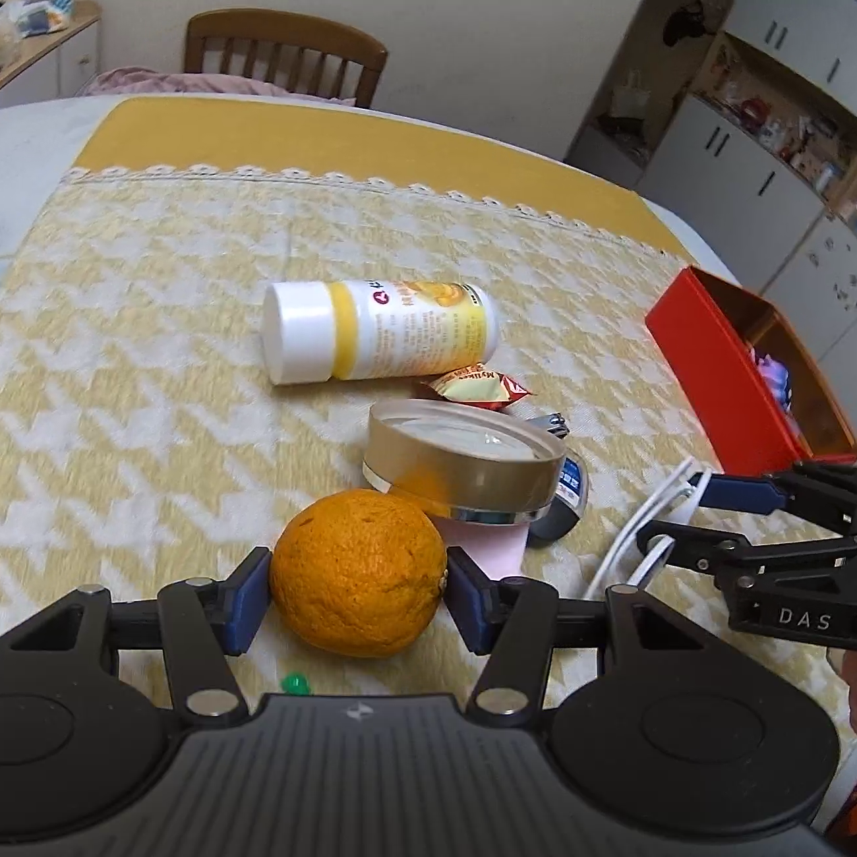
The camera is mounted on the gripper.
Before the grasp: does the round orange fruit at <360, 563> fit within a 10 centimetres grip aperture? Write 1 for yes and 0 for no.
1
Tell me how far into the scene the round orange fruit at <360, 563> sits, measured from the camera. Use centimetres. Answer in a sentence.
The round orange fruit at <360, 563> appears at a camera distance of 12.5 centimetres.
